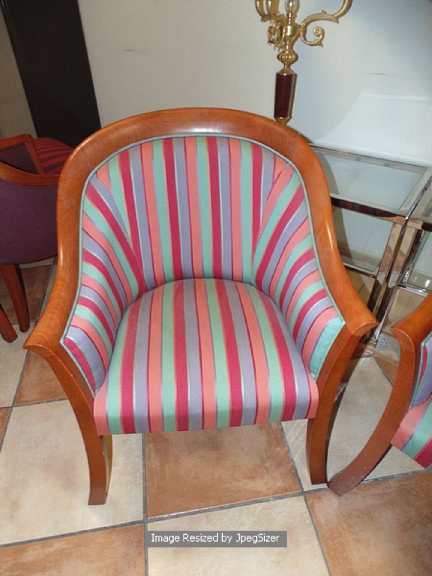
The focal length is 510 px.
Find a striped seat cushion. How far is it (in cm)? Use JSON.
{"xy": [202, 361], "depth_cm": 121.6}
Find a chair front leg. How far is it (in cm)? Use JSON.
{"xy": [327, 405], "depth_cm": 122.2}
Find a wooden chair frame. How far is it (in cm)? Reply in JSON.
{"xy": [71, 264], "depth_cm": 119.4}
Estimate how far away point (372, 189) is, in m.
1.609
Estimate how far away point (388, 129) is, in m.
1.690
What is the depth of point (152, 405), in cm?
115.9
